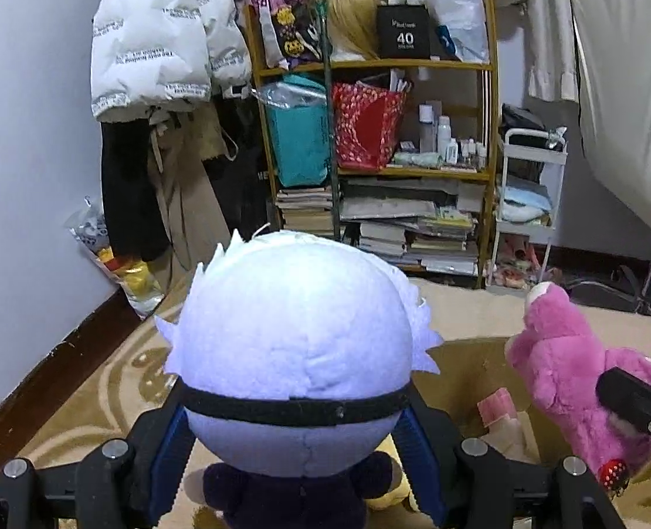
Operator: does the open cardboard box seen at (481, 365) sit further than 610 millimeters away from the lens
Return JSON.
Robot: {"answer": false}
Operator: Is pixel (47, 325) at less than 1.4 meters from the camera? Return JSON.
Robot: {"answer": true}
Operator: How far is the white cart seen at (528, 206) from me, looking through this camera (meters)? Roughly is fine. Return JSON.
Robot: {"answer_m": 0.96}
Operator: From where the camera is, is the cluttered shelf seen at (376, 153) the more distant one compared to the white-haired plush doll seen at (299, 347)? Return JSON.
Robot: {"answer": true}
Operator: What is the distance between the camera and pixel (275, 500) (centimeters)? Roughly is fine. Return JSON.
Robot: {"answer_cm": 8}
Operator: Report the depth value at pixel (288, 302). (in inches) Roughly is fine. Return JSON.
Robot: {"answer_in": 3}
